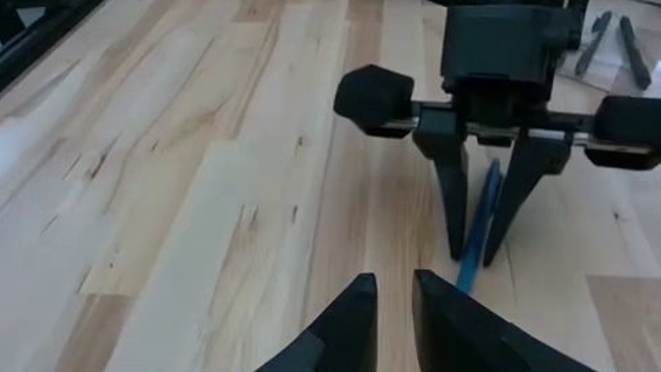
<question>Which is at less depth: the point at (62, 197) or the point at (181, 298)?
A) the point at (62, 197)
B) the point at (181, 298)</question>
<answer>B</answer>
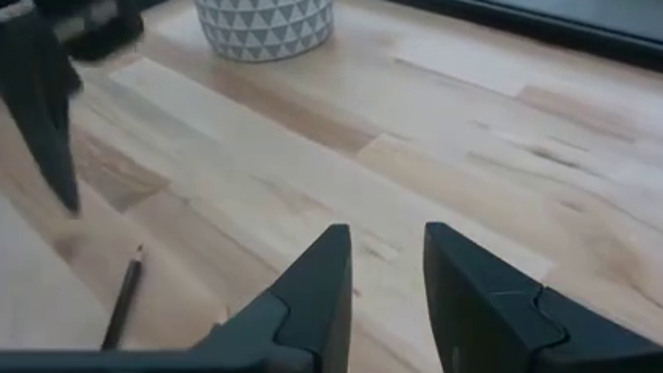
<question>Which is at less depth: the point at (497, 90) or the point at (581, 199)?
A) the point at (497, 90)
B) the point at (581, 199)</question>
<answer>B</answer>
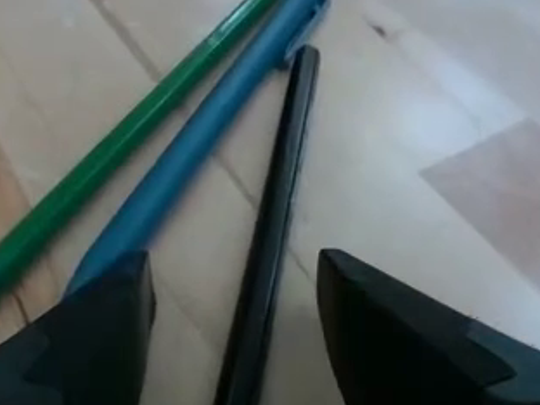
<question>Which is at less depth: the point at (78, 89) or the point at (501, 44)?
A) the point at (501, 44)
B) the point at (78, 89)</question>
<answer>B</answer>
